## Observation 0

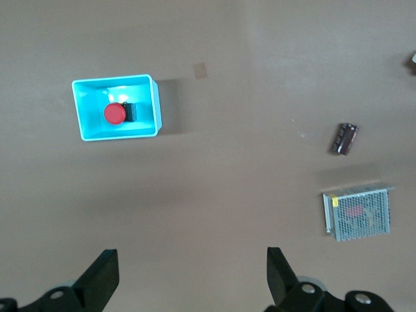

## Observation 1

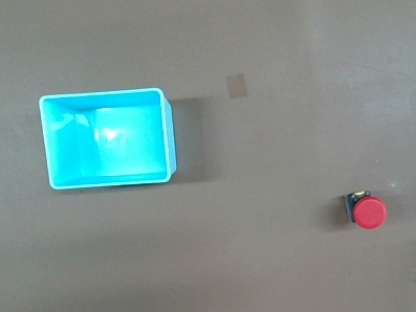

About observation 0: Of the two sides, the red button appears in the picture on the left.
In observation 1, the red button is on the right.
